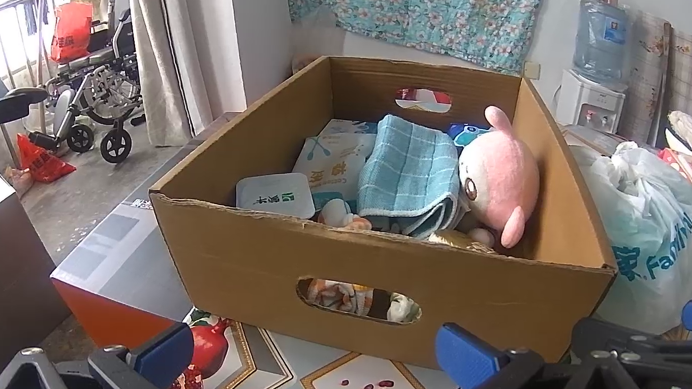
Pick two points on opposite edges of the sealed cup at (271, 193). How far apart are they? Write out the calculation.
True size: about 6.9 cm
Edges: (235, 192), (312, 196)
Size in the image = sqrt((312 - 235)^2 + (196 - 192)^2) = 77 px
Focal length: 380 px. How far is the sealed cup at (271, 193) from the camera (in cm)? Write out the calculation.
Distance from the camera = focal length * true size / size in the image = 380 * 6.9 / 77 = 34.1 cm
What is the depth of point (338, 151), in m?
0.429
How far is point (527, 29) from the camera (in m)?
1.455
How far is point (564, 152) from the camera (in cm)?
26.1
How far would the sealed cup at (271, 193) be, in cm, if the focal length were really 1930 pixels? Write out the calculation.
Distance from the camera = focal length * true size / size in the image = 1930 * 6.9 / 77 = 172.9 cm
